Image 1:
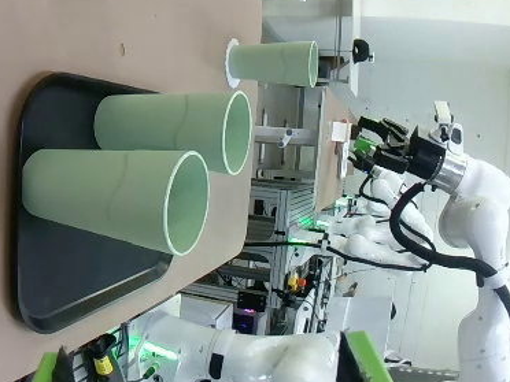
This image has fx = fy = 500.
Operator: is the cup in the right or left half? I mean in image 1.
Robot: left
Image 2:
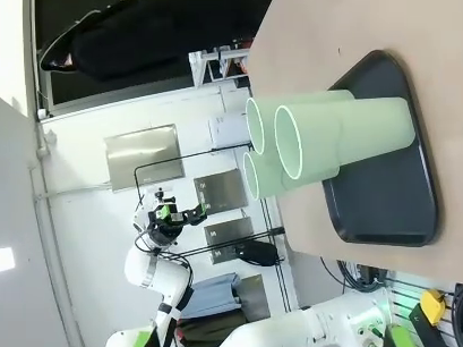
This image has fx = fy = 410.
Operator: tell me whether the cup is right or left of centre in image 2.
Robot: right
